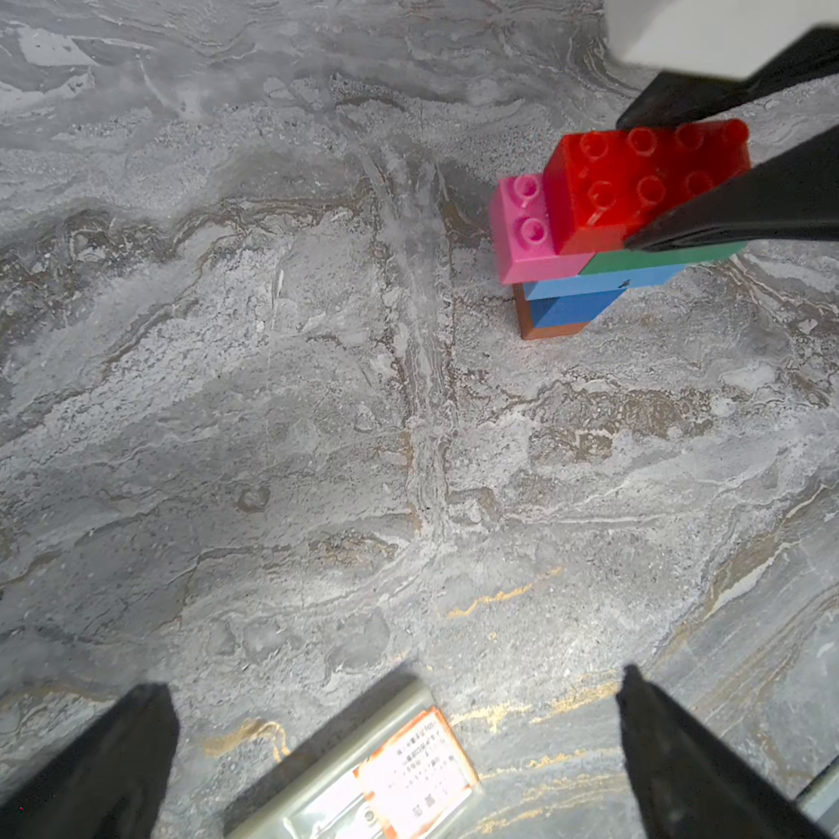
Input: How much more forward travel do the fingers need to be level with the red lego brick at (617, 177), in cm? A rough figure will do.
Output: 12 cm.
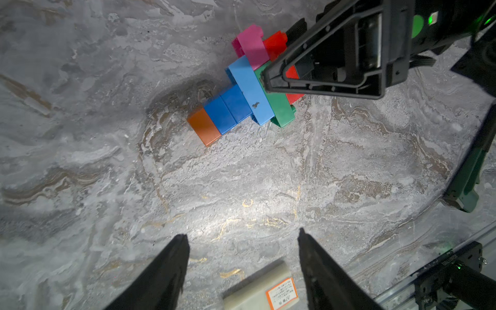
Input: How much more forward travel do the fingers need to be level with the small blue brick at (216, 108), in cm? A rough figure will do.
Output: 11 cm.
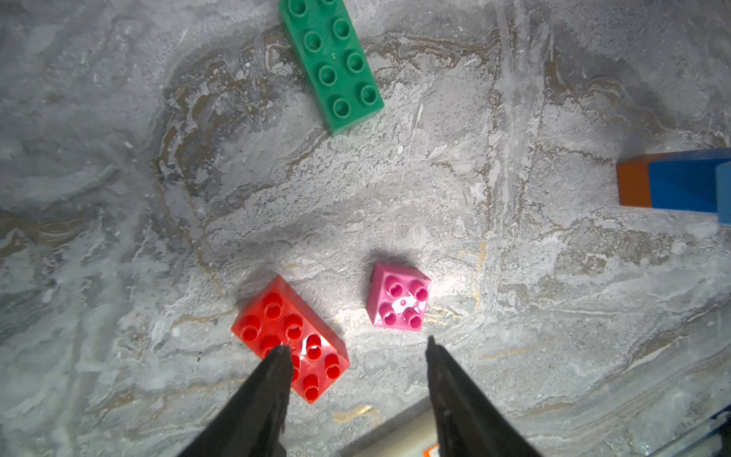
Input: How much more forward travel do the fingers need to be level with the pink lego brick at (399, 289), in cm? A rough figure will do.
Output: 5 cm.
